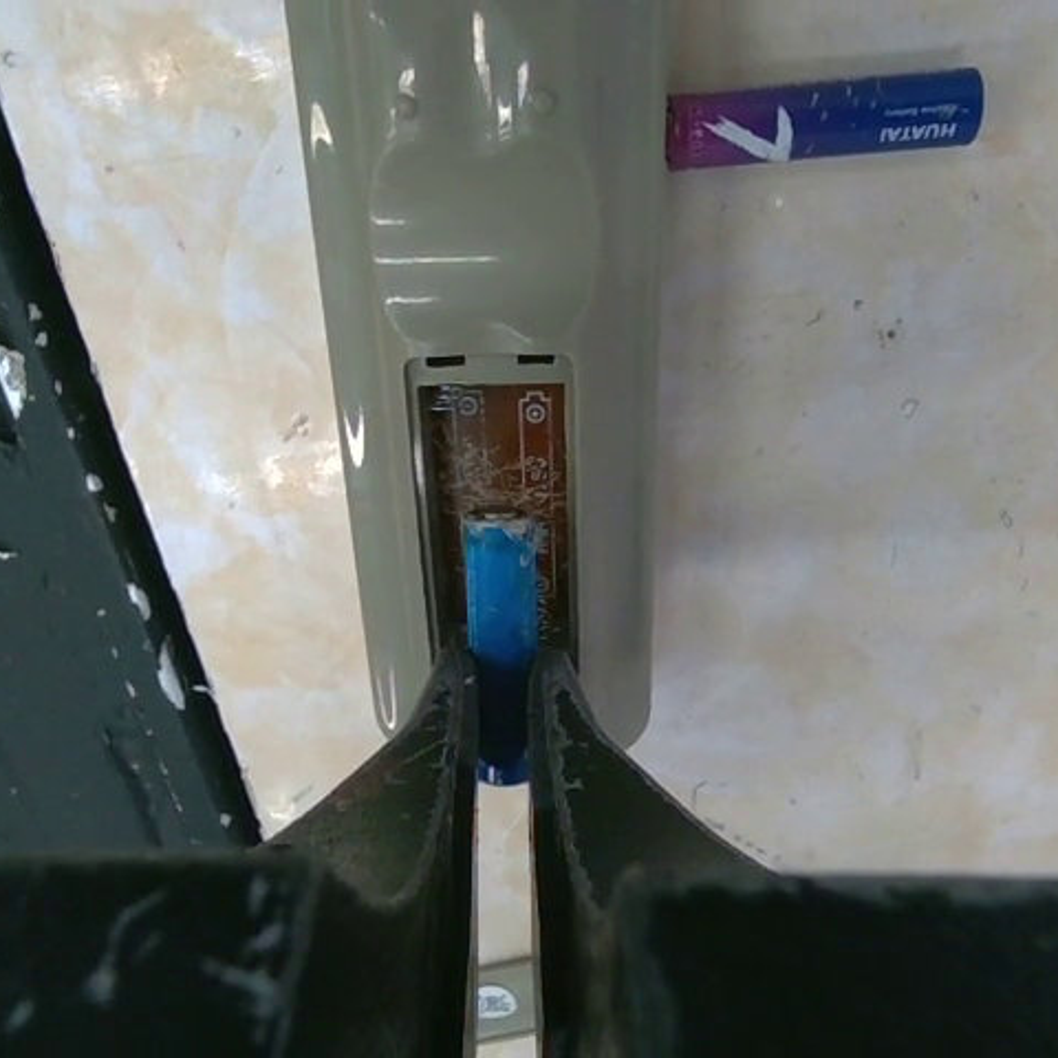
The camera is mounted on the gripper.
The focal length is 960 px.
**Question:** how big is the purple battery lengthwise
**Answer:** 4.3 cm

